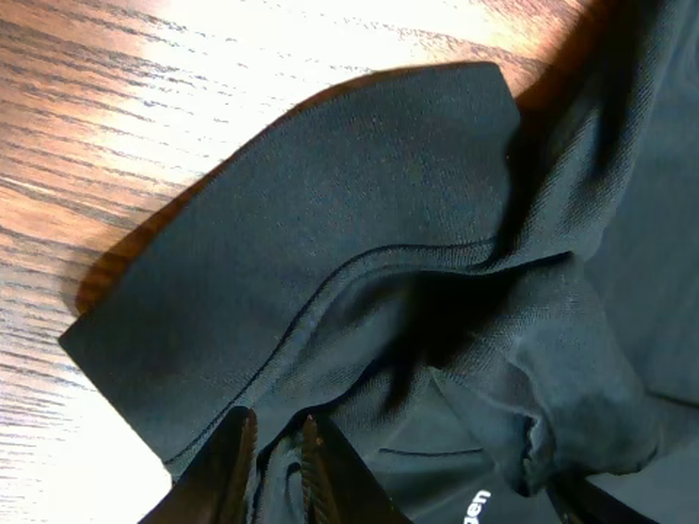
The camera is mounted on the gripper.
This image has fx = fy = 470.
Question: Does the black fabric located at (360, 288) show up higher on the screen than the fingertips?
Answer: Yes.

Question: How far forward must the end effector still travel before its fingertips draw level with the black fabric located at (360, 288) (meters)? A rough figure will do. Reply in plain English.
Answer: To be level with the black fabric located at (360, 288), the gripper must still advance 0.07 m.

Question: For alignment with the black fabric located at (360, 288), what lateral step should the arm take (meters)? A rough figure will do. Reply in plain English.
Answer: To line the gripper up with the black fabric located at (360, 288), it needs to move 0.03 m right.

